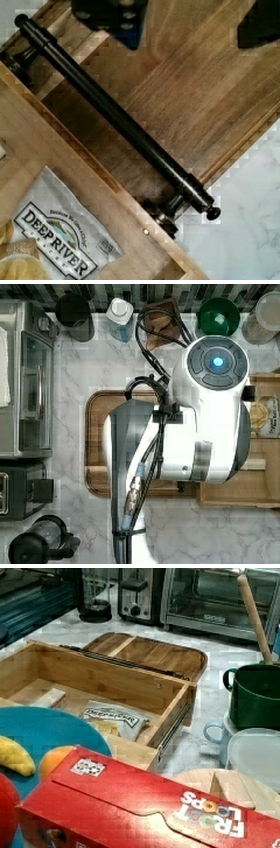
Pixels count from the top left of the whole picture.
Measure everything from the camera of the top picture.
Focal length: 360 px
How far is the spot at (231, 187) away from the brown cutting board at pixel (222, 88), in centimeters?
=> 12.2
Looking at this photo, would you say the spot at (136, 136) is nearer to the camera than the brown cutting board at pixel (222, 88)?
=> yes
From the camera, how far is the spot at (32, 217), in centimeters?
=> 38.7
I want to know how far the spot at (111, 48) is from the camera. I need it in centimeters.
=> 45.8
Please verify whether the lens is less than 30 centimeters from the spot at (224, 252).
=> no
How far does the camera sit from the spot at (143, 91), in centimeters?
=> 45.1
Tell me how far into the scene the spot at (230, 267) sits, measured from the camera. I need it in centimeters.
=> 43.0
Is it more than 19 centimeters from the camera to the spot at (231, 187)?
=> yes
